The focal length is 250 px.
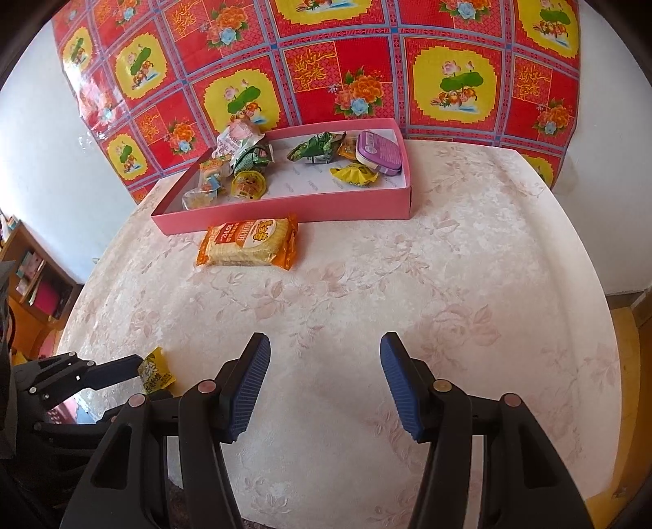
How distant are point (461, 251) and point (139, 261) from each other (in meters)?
0.339

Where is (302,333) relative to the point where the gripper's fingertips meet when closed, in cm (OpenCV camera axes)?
(-1.6, 0.3, 2.7)

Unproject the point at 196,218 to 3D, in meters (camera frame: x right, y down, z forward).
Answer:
(-0.133, -0.055, 0.227)

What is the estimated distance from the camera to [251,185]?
24.8 centimetres

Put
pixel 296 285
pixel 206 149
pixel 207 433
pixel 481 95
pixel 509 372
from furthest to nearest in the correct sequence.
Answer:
pixel 206 149 > pixel 481 95 > pixel 296 285 > pixel 509 372 > pixel 207 433

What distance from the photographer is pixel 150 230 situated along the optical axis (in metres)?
0.280

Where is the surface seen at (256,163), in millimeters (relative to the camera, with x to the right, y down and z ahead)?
(-79, -123, 256)

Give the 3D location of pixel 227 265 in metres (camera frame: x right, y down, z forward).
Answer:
(-0.086, -0.006, 0.205)

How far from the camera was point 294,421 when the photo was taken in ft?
0.406

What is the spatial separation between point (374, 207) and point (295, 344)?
120mm

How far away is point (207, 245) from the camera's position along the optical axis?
0.667ft

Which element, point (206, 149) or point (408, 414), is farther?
point (206, 149)

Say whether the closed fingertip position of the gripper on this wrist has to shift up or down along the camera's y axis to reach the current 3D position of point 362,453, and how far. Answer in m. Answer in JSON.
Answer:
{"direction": "down", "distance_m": 0.060}

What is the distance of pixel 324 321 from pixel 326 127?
0.876 ft

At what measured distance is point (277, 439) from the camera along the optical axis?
11.8cm

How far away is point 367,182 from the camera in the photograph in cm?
22.1

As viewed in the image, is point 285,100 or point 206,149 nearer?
point 285,100

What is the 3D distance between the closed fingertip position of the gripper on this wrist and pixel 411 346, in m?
0.050

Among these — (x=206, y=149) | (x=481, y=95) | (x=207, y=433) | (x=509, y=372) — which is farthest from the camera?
(x=206, y=149)

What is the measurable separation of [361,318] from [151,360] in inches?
6.14

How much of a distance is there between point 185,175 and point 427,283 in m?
0.328

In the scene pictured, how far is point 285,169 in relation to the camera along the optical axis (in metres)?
0.284

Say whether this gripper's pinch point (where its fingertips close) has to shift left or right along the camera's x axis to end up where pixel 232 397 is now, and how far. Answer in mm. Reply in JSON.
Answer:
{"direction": "left", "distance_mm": 32}

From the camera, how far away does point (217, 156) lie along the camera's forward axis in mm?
308

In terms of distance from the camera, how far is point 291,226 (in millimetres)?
195

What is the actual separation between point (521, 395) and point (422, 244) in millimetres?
131

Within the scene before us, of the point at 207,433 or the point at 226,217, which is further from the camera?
the point at 226,217
